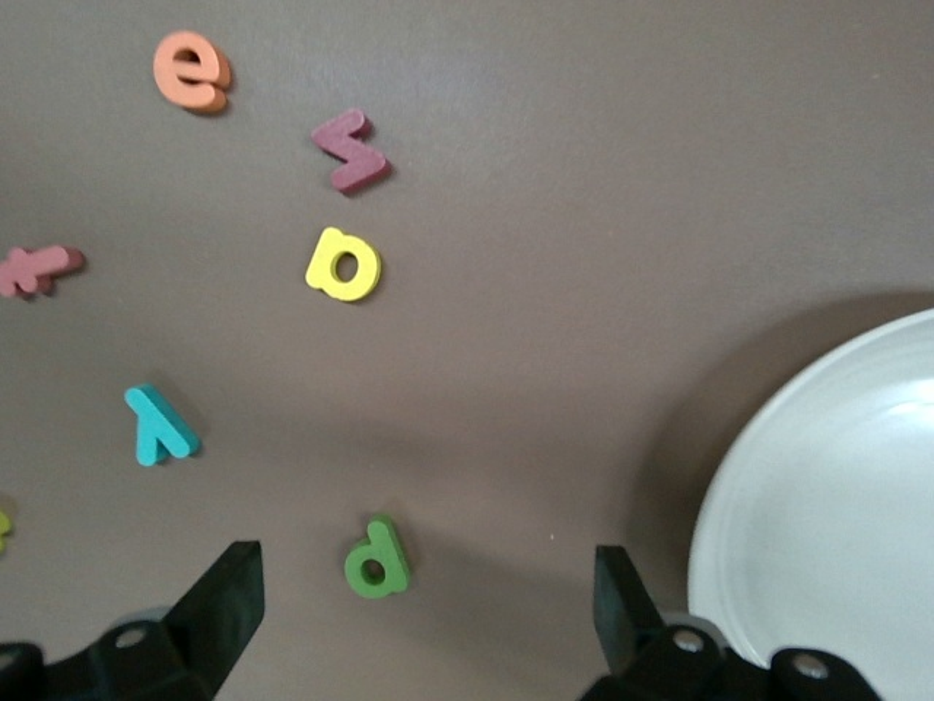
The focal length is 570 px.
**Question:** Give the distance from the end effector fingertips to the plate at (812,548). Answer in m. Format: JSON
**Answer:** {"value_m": 0.154}

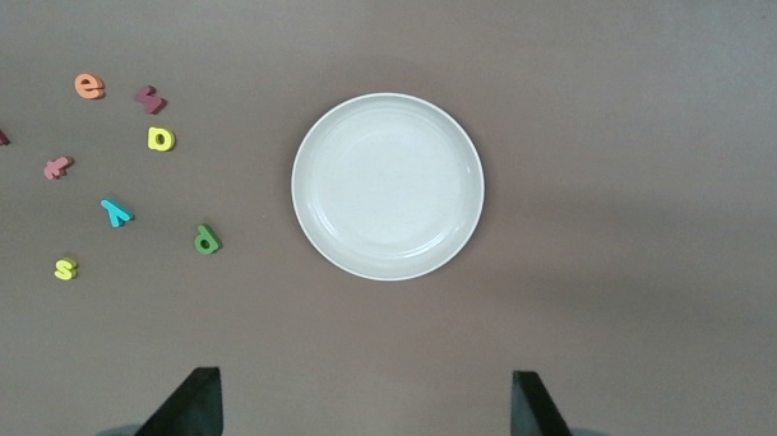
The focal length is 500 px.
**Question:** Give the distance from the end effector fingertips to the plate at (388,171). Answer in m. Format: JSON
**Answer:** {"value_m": 0.372}

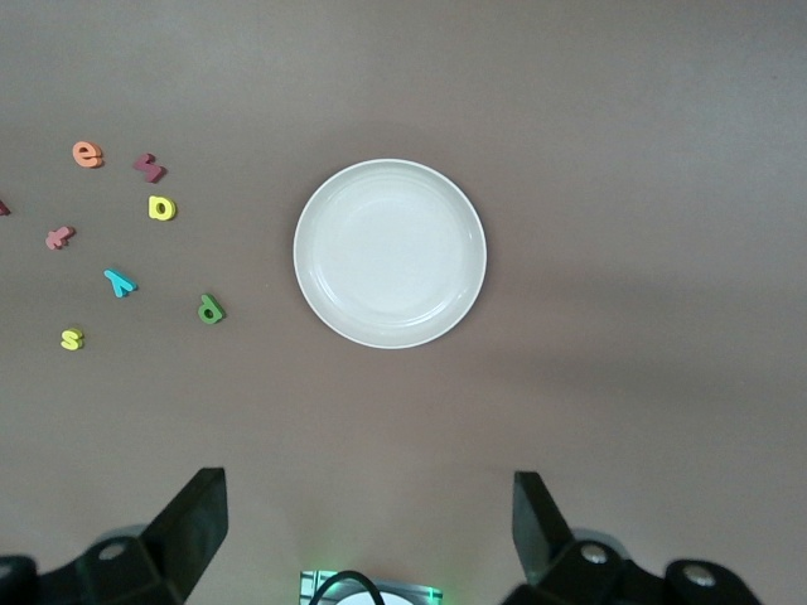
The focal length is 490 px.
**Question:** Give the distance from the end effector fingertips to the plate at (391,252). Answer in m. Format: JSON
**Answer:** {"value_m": 0.374}

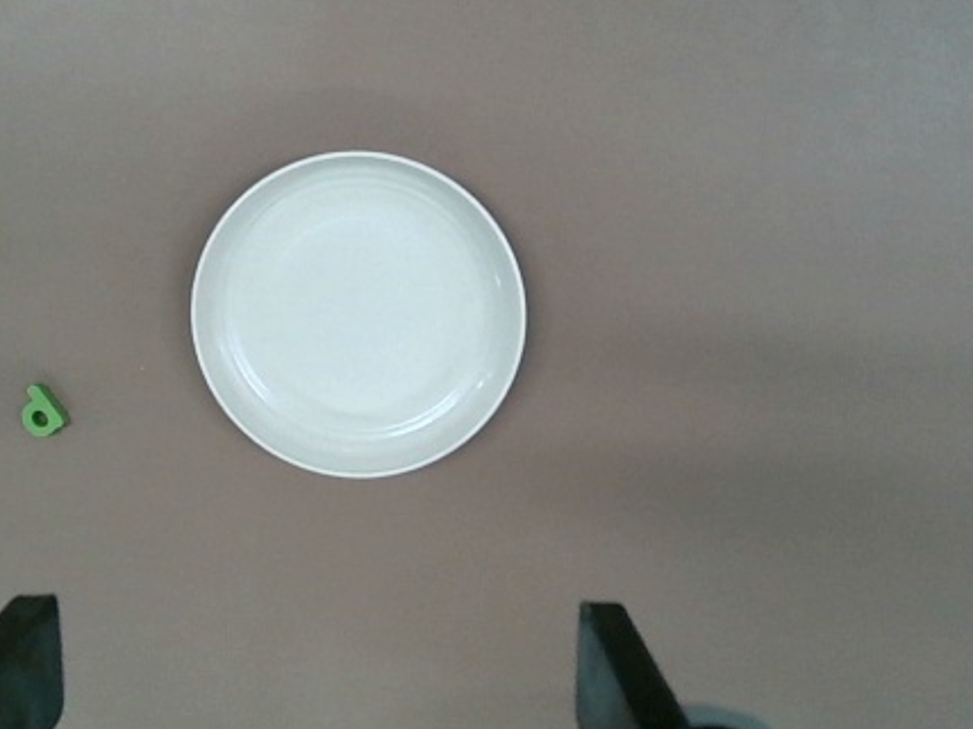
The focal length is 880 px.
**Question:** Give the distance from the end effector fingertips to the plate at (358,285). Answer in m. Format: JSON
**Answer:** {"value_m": 0.381}

